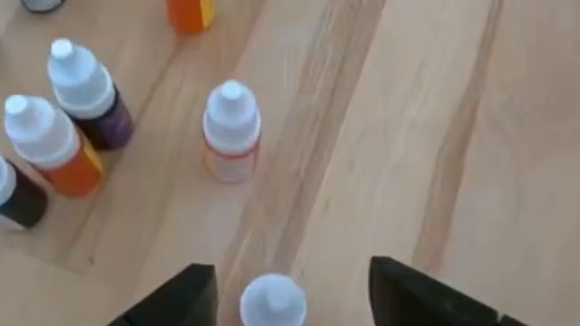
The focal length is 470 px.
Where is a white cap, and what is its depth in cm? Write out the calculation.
Pixel: (274, 308)
Endpoints: (241, 308), (305, 308)
Apparent size = 305 - 241 = 64 px
True size ~ 1.9 cm
Distance from the camera = focal length * true size / apparent size = 470 * 1.9 / 64 = 14.0 cm
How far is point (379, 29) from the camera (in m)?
0.190
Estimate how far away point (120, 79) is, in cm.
18.0
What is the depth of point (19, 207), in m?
0.146
